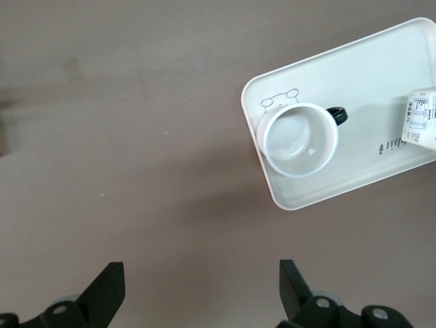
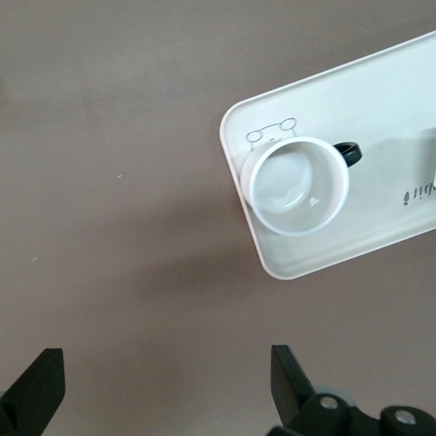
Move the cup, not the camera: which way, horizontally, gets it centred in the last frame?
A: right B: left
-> B
